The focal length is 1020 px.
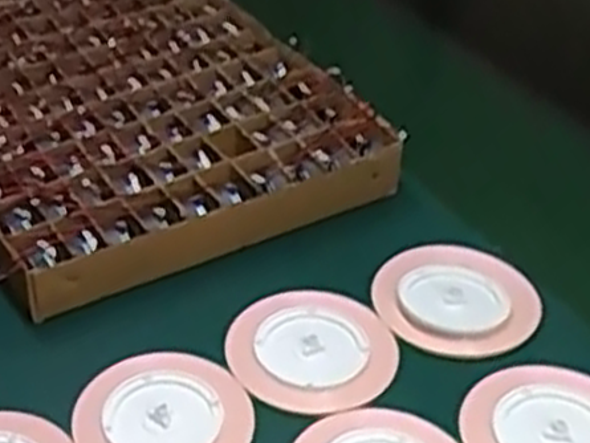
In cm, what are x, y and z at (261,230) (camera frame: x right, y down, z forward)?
(-2.3, 0.6, 69.6)

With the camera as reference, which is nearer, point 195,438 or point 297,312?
point 195,438

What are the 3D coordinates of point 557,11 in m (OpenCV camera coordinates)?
(0.343, -0.277, 1.414)

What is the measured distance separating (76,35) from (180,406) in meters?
0.40

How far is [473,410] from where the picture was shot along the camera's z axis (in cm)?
58.9

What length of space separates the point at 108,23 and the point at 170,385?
0.40 metres

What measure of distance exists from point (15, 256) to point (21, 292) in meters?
0.02

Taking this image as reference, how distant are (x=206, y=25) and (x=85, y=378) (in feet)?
1.28

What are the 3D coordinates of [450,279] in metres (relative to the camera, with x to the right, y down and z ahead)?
(0.097, 0.037, 0.663)

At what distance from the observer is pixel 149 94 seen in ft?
2.58

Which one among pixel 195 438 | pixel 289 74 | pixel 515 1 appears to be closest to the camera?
pixel 195 438

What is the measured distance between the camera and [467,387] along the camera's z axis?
608 millimetres

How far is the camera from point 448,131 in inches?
57.75

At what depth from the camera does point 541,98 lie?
4.809ft

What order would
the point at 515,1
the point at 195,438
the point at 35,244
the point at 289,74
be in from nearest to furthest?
1. the point at 195,438
2. the point at 35,244
3. the point at 289,74
4. the point at 515,1

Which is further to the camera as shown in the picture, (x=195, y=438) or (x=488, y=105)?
(x=488, y=105)

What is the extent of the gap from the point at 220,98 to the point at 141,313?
0.21m

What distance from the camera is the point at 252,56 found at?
84.6cm

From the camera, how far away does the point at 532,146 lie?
148.2 centimetres

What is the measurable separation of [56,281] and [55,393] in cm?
7.8

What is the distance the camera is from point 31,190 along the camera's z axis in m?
0.68

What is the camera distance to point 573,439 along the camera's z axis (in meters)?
0.58
